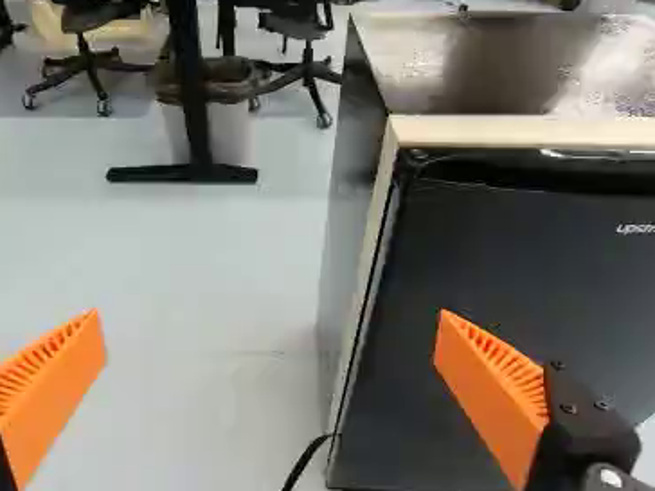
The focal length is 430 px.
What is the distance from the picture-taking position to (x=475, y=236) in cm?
41.8

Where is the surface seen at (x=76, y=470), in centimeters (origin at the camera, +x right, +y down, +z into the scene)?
(-52.3, 47.0, 85.6)

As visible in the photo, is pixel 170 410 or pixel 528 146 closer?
pixel 528 146

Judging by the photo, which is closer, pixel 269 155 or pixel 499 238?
pixel 499 238

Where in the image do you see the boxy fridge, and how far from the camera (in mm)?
(562,63), 533 mm

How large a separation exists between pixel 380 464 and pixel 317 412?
0.228 meters

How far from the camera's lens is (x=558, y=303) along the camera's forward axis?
0.500 m

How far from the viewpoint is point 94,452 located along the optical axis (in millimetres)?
884

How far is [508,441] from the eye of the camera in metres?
0.140

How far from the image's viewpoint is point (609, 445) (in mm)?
120

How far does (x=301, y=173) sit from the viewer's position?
5.436 ft

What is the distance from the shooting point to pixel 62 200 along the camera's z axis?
143.3 cm

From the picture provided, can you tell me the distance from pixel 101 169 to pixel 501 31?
4.847 ft

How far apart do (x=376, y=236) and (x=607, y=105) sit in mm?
265

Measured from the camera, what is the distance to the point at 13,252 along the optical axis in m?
1.240

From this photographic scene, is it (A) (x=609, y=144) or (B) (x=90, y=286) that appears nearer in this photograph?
(A) (x=609, y=144)

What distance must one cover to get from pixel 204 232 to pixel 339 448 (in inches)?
33.33

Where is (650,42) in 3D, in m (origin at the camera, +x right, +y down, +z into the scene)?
(0.425, -0.271, 0.606)
